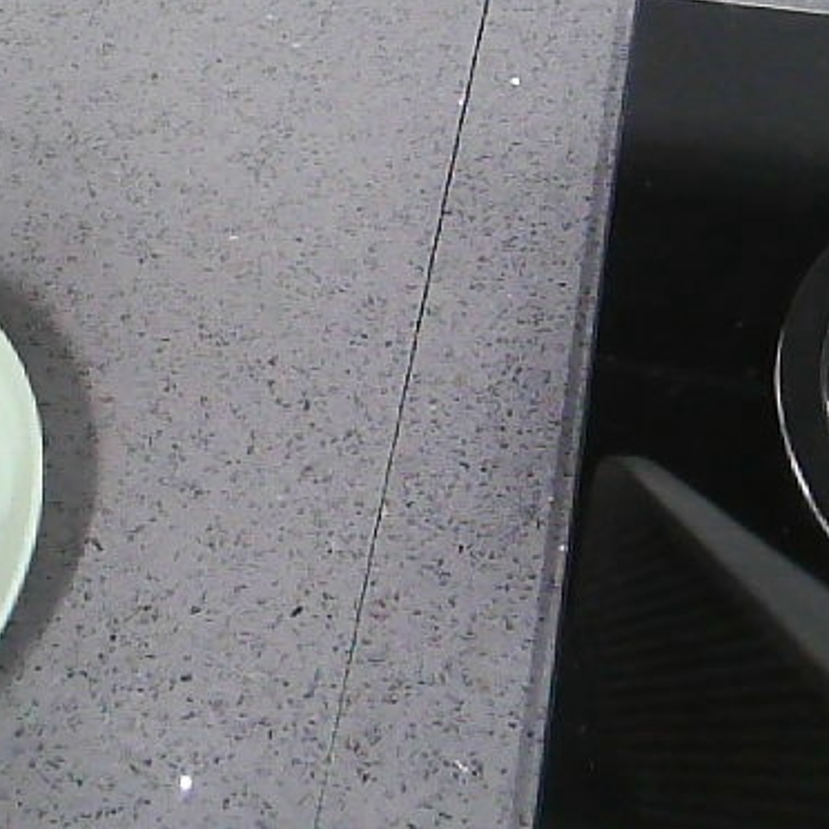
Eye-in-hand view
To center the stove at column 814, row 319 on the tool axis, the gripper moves 183 mm right and 84 mm down.
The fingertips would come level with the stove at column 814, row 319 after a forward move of 239 mm.
